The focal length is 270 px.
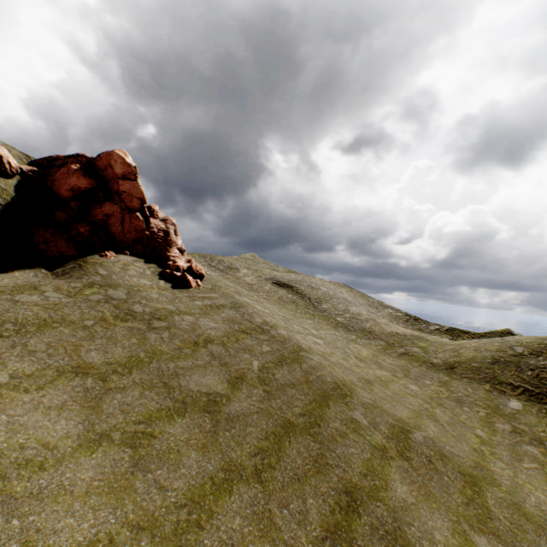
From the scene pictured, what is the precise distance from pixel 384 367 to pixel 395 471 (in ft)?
44.0

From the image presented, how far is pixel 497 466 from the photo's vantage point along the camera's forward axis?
1372 cm

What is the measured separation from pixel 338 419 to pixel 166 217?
2222 centimetres

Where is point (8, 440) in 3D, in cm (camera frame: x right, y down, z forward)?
(-718, 452, 740)

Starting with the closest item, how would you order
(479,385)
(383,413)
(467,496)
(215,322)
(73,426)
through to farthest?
(73,426), (467,496), (383,413), (215,322), (479,385)

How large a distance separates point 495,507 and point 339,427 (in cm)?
658

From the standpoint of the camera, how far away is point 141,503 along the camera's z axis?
7559 millimetres

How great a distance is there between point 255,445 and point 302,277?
40.6 m

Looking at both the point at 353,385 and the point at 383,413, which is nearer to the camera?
the point at 383,413

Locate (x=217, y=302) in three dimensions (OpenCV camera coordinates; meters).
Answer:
(-4.09, 2.09, 19.98)

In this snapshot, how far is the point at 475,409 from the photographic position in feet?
64.1

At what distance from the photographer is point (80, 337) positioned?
12398 millimetres

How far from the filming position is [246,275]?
4775 centimetres

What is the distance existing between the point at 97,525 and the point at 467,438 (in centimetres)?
1797

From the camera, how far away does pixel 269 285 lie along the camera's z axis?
1708 inches

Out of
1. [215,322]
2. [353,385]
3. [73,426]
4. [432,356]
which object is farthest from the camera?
[432,356]

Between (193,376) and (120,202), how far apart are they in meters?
15.7

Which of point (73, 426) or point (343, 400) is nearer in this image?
point (73, 426)

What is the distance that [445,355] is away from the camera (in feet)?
89.2

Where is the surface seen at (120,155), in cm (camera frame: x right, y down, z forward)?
(-1177, -908, 2098)

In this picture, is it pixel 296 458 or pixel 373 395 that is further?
pixel 373 395

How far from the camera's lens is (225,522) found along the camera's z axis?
7879 mm

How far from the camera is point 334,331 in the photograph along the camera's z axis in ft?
103
